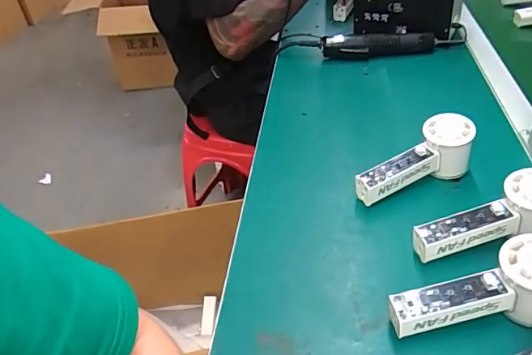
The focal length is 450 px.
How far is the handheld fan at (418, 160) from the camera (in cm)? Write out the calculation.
Opposite edges: (355, 175), (475, 137)
Real size ≈ 14.6 cm
Apparent size = sqrt((475 - 355)^2 + (175 - 137)^2) = 126 px
Distance = focal length * real size / apparent size = 450 * 14.6 / 126 = 52.1 cm
